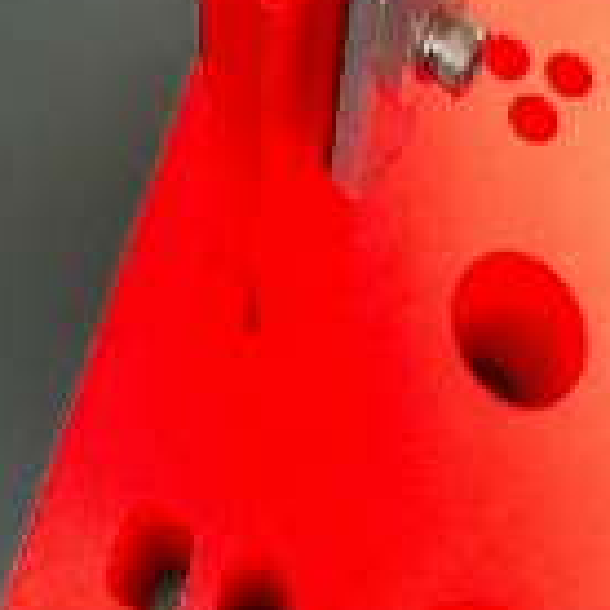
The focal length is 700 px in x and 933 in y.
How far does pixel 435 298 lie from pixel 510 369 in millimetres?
45

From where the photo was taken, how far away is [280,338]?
7.27 inches

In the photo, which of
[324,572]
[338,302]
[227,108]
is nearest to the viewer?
[227,108]

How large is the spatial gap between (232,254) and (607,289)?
0.10 metres

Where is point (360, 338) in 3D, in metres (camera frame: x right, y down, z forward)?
(0.014, 0.006, 0.187)

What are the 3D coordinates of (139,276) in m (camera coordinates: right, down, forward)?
(-0.046, -0.006, 0.190)

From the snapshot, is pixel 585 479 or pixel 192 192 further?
pixel 192 192

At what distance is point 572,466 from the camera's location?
0.582 feet

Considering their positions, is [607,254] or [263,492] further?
[607,254]

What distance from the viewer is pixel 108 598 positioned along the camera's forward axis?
6.26 inches

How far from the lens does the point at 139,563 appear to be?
0.18 m

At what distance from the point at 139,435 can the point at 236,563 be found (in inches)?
1.32

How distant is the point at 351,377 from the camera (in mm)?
182

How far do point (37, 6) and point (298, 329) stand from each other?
18.9 centimetres

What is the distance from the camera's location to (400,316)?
18.9cm

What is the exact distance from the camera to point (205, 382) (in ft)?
0.59

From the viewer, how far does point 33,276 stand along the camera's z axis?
0.24 meters

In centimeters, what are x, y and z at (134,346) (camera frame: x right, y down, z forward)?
(-4.5, 0.8, 18.2)

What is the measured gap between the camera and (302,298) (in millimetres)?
177

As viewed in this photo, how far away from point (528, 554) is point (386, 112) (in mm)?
90

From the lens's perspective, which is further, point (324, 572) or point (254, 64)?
point (324, 572)

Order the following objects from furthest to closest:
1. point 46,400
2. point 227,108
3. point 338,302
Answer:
point 46,400 → point 338,302 → point 227,108

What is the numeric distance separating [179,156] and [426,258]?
7.6 centimetres
